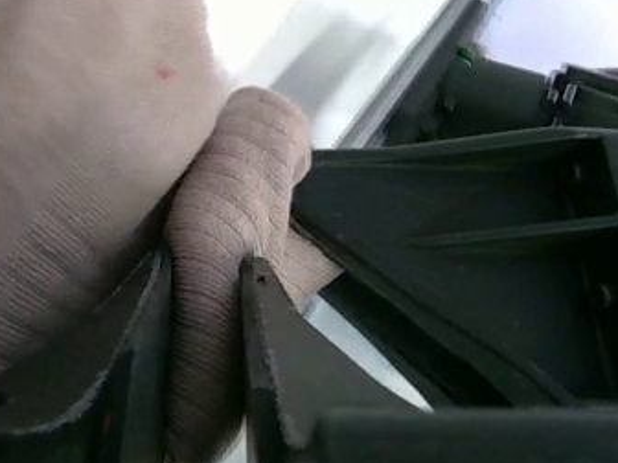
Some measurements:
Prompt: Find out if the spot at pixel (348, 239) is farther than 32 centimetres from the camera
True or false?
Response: false

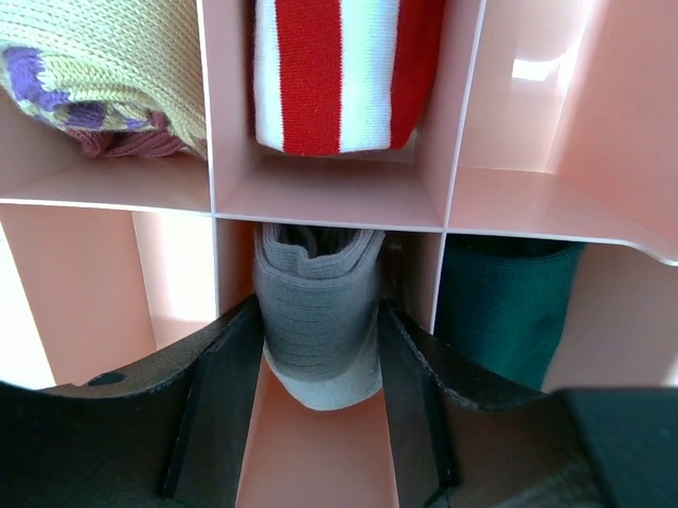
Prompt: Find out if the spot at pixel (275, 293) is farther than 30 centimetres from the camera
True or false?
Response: false

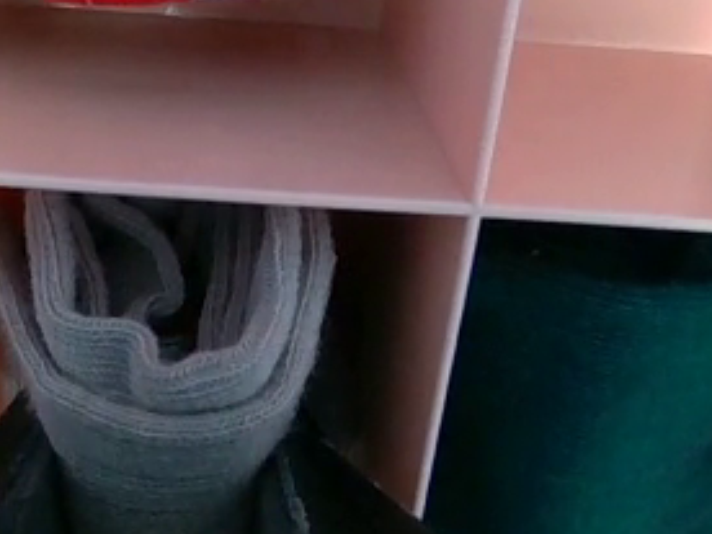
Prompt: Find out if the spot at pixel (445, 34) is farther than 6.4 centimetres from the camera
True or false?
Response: true

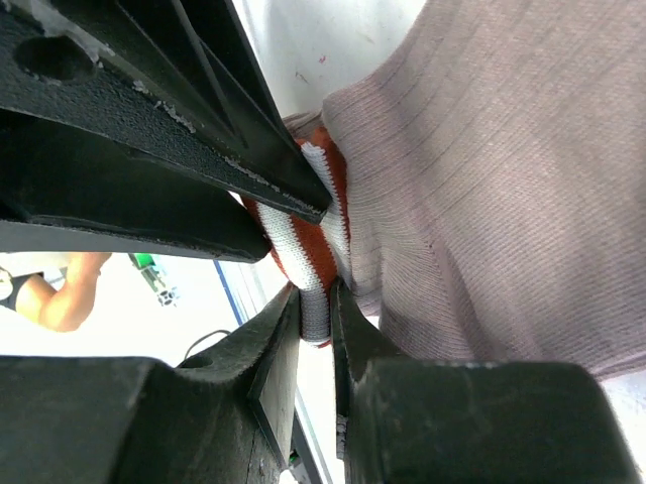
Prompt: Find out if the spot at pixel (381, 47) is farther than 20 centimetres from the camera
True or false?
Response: false

